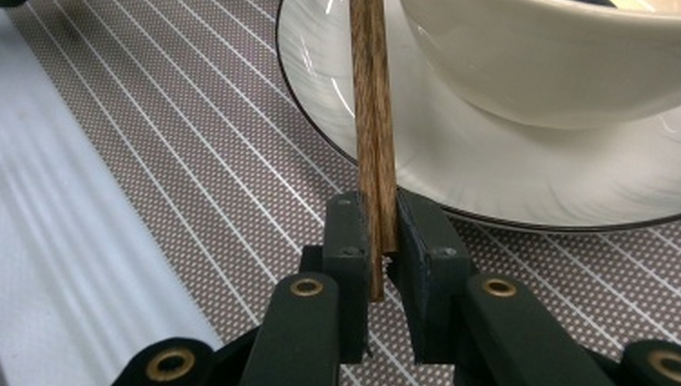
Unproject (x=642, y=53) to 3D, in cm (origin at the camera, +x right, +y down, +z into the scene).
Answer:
(6.1, -2.8, 7.9)

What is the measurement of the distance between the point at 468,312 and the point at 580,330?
72 millimetres

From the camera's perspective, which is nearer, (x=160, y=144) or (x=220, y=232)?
(x=220, y=232)

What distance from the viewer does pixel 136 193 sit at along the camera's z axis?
0.16 meters

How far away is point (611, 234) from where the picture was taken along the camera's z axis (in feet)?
0.41

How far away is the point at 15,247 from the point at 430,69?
0.18 metres

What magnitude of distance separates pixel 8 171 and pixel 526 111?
0.21 meters

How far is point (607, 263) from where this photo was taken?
121 mm

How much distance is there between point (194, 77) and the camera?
0.18 metres

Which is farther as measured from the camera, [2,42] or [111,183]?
[2,42]

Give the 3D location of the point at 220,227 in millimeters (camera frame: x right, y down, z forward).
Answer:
(-44, 13, 146)

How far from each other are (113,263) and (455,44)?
138 millimetres

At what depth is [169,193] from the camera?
0.513 feet

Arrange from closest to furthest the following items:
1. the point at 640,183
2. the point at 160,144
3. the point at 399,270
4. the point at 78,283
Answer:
the point at 399,270 < the point at 640,183 < the point at 78,283 < the point at 160,144

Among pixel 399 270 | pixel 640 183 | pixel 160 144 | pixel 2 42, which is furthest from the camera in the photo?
pixel 2 42

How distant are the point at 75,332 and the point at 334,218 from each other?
0.11m

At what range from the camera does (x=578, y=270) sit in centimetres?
12.1

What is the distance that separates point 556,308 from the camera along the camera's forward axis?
0.12 metres

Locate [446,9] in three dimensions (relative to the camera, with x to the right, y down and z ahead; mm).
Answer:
(25, -44, 94)

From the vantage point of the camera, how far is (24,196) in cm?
16.6

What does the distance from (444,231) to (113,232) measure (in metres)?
0.13

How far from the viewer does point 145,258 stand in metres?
0.14
